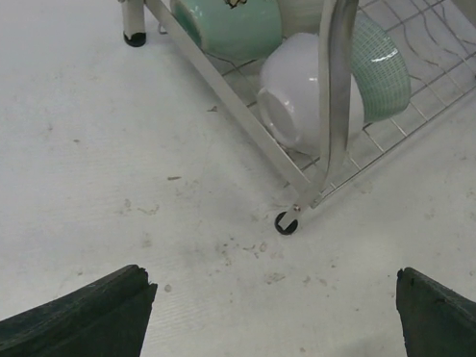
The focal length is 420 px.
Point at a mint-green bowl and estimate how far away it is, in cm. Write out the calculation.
Location: (376, 62)
Edge pixels: (365, 16), (391, 115)
Span in the image = √((391 − 365)² + (115 − 16)²) = 102 px
Physical span ≈ 9.2 cm
Distance from the camera = focal length × physical span ÷ span in the image = 420 × 9.2 ÷ 102 = 37.9 cm
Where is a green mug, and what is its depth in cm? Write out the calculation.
Location: (235, 33)
Edge pixels: (181, 26), (281, 26)
Span in the image = 281 − 181 = 100 px
Physical span ≈ 9.2 cm
Distance from the camera = focal length × physical span ÷ span in the image = 420 × 9.2 ÷ 100 = 38.6 cm
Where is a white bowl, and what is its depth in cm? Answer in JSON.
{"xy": [288, 76], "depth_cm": 34.3}
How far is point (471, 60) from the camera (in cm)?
59.0
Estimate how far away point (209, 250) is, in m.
0.402
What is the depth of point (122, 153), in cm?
40.7
